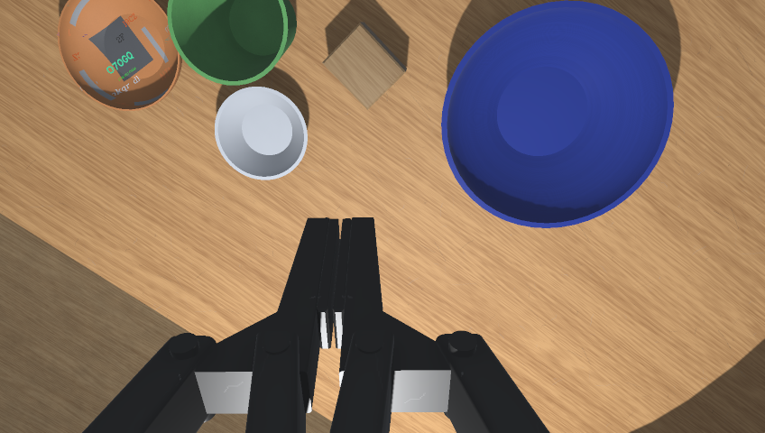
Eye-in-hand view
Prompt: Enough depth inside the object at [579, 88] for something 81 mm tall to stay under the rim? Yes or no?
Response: no

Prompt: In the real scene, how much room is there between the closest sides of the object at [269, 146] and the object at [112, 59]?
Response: 41 mm

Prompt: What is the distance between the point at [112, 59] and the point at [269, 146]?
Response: 155 mm

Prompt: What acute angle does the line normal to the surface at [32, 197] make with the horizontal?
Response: 90°

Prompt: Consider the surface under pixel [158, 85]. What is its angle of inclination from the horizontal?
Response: 34°

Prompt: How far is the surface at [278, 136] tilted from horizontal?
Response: 0°

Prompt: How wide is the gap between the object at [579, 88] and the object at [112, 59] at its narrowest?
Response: 220 mm

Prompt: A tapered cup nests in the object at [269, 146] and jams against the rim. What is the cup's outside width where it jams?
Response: 75 mm

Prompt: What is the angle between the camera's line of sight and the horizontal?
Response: 70°

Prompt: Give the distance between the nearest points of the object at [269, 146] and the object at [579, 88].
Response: 117 mm

